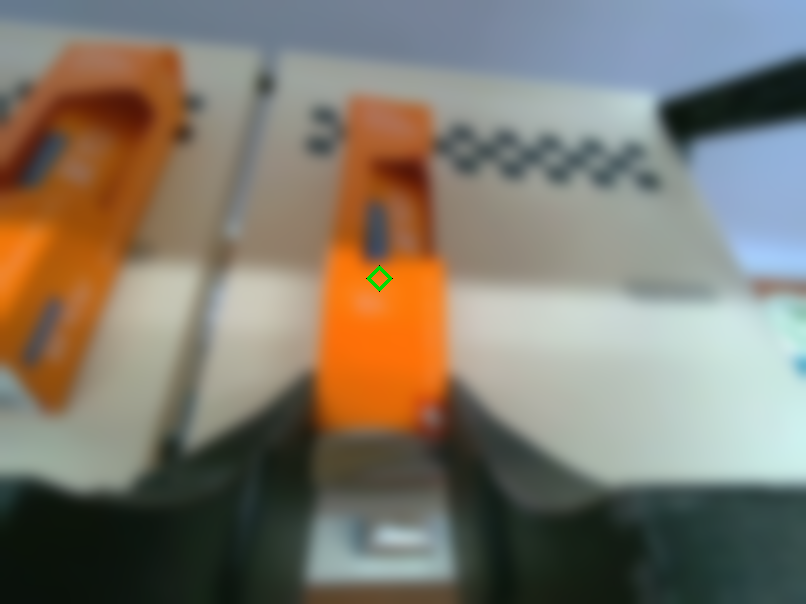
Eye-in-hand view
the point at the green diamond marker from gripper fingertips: 33 mm
